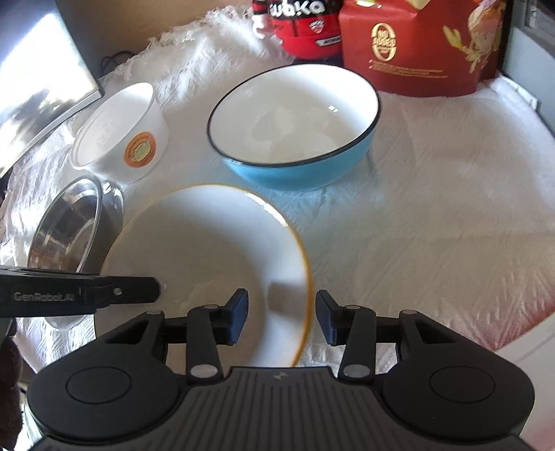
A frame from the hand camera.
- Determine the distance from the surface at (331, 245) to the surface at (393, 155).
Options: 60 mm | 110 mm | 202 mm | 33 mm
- 110 mm
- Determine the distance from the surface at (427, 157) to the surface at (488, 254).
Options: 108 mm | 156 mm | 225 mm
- 108 mm
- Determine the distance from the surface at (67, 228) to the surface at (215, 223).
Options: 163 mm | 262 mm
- 262 mm
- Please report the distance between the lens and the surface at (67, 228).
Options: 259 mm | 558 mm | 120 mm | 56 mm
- 259 mm
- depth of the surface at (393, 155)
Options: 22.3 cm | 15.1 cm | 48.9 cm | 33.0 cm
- 22.3 cm
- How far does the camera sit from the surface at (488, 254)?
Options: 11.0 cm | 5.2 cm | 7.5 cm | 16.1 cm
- 16.1 cm
